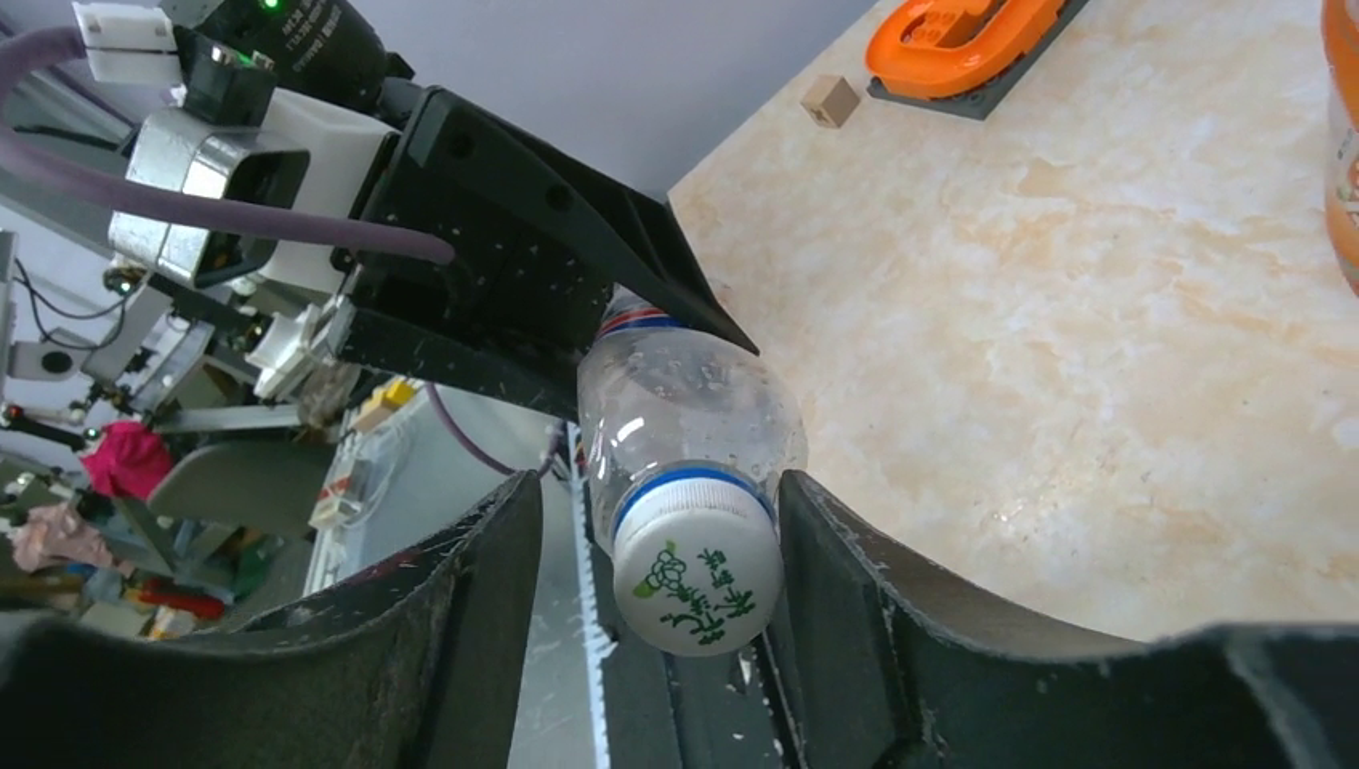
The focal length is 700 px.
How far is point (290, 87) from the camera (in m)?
0.24
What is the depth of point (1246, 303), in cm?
31.3
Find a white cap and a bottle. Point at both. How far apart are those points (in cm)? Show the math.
White cap: at (696, 540), depth ~ 12.7 cm
Bottle: at (691, 420), depth ~ 16.3 cm
Gap across the image ~ 2.0 cm
Depth gap = 16.3 - 12.7 = 3.6 cm
Distance = sqrt(gap across the image**2 + depth gap**2) = sqrt(2.0**2 + 3.6**2) = 4.1 cm
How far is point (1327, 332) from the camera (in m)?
0.29
